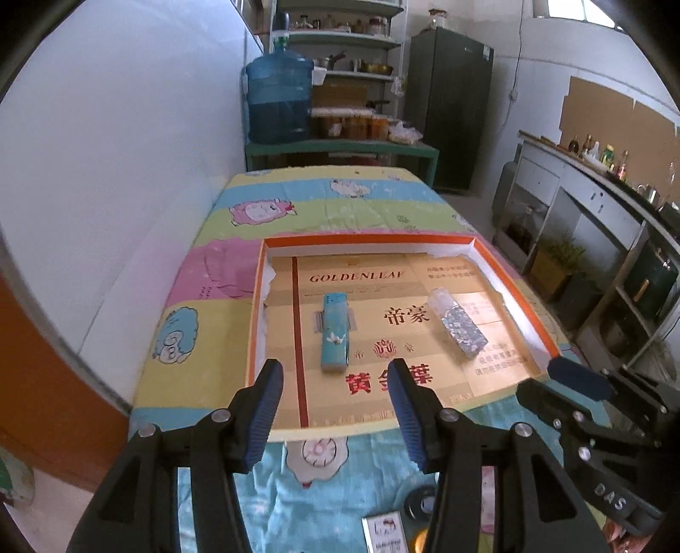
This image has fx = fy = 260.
- To grasp the teal lighter, what opening width is needed? Use a full sentence.
- A grasp on the teal lighter requires a jaw opening of about 2.3 centimetres.
- In terms of distance to the camera, which is greater: the dark refrigerator or the teal lighter? Use a full sentence.
- Between the teal lighter and the dark refrigerator, the one that lies farther from the camera is the dark refrigerator.
- Let me know the depth of the shallow orange-rimmed cardboard box. Use a full sentence.
- The range from the camera to the shallow orange-rimmed cardboard box is 31.5 centimetres.
